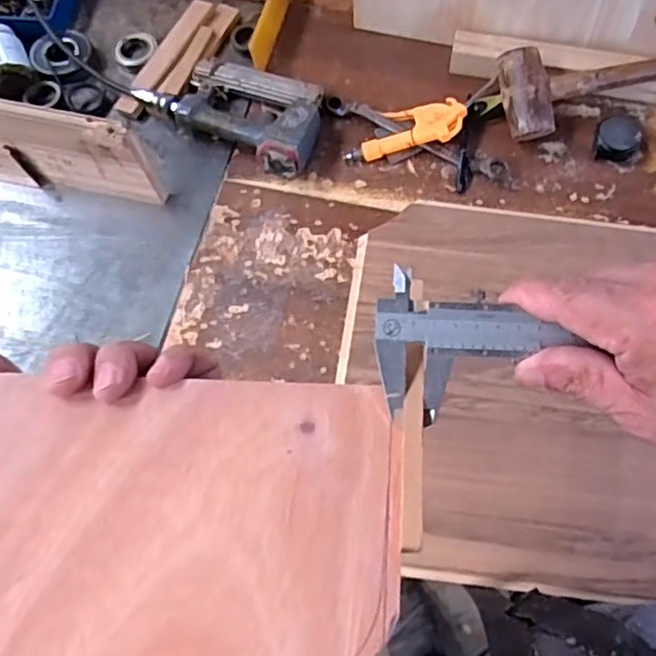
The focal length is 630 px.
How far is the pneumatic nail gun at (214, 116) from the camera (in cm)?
79.8
